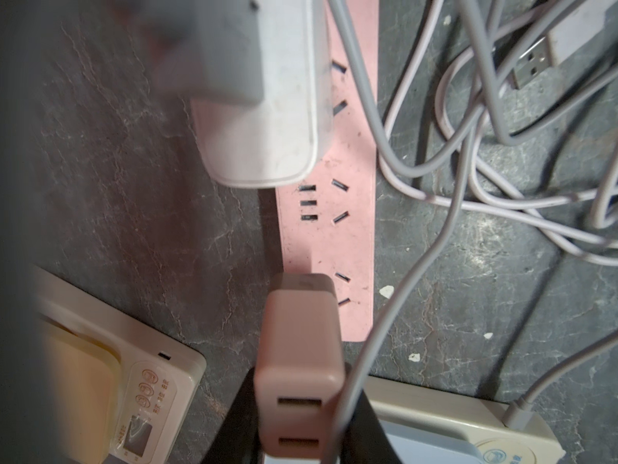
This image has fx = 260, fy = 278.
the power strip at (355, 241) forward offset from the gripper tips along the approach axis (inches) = 1.7
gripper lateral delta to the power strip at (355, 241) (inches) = 1.0 to the right
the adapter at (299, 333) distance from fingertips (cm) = 2.7
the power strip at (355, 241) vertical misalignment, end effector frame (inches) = 1.2 up
